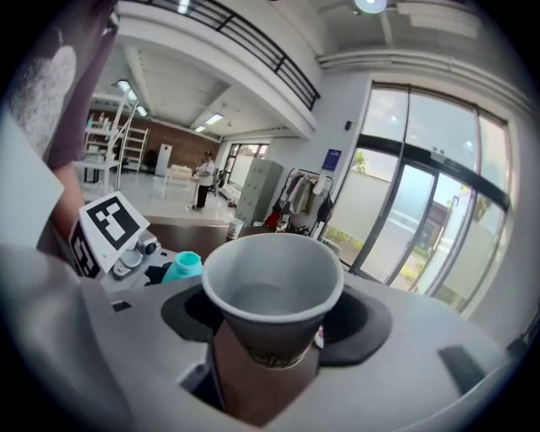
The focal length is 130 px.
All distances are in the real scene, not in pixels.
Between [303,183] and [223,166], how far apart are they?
5395 mm

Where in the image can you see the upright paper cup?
[272,292]

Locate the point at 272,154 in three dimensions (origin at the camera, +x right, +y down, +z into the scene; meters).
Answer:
(-0.004, -1.657, 3.539)

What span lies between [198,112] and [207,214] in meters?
3.606

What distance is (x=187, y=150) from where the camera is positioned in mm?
5468

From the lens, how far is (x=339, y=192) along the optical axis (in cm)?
245.0

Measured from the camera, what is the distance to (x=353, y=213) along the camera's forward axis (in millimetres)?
2231

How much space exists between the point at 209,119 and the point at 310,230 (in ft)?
13.583

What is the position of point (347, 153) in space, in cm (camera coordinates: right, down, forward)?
(142.8, -111.1, 209.6)

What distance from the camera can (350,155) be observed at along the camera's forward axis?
7.116 ft

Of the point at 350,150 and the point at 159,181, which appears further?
the point at 159,181

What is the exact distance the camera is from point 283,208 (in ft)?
8.577

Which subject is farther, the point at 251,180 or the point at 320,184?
the point at 251,180

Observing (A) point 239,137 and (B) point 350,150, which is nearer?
(B) point 350,150

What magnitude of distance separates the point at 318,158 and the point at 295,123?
87.0 cm

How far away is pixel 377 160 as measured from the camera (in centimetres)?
193.6

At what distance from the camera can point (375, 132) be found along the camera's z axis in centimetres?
191.5

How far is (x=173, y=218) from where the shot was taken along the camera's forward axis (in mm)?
2427
